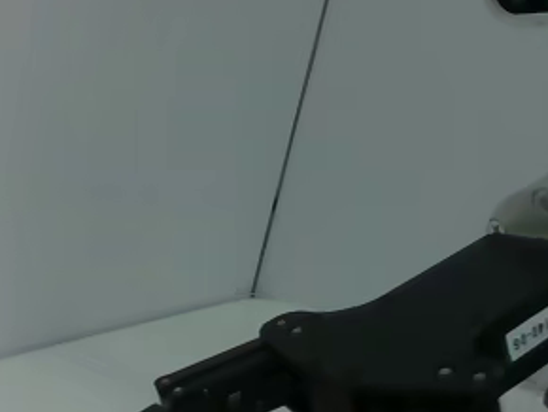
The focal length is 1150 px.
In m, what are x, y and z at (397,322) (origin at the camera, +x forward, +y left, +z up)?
(0.348, -0.037, -0.035)

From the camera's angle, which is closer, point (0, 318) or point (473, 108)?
point (0, 318)

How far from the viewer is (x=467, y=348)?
1.078ft

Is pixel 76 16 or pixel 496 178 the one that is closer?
pixel 76 16

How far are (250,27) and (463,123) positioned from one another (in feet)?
0.586

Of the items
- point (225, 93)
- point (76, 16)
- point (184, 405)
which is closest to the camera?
point (184, 405)

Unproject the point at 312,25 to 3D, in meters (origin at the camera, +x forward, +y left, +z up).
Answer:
(0.903, -0.029, 0.138)

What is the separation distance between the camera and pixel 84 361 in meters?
0.689

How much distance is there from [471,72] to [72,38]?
1.121 ft

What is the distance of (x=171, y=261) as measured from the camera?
81.1 cm

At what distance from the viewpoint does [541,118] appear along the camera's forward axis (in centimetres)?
85.2

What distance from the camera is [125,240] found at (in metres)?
0.748

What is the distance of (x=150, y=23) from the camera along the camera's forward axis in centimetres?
70.4

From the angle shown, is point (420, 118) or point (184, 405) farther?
point (420, 118)

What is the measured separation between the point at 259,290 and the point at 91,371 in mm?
291

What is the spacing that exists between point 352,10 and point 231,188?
0.554ft

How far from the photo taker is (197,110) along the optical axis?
783mm

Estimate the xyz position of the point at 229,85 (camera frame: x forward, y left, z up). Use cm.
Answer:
(81.4, 3.1, 8.4)

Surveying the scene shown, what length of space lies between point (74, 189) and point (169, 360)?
130 mm

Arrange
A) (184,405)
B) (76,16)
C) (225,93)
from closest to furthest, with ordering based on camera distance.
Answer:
(184,405) < (76,16) < (225,93)

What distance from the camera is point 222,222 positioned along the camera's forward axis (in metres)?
0.864

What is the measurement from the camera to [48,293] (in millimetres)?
689

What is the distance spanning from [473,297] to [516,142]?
1.734ft
